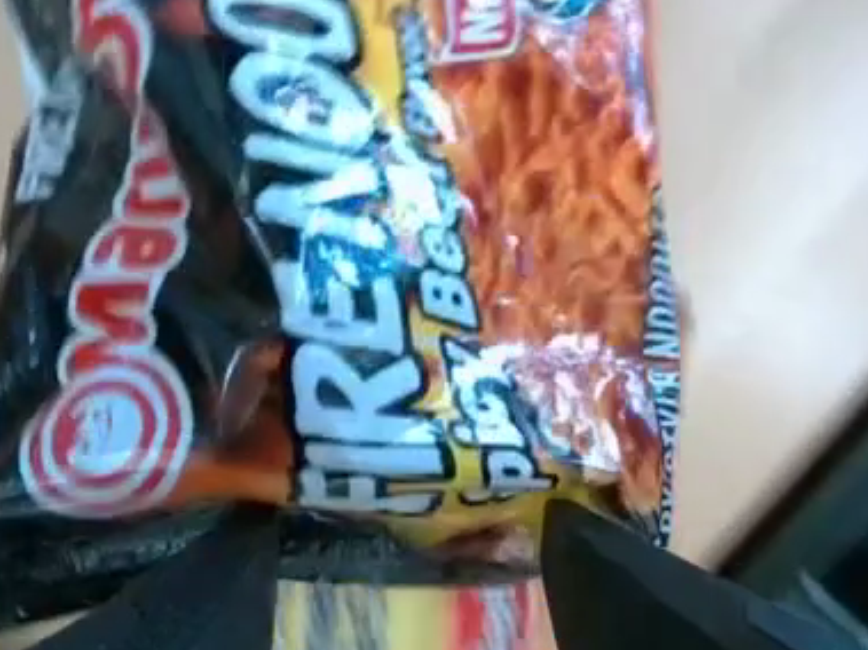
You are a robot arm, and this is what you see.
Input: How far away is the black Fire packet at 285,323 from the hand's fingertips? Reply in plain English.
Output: The separation between the fingertips and the black Fire packet at 285,323 measures 3.8 centimetres.
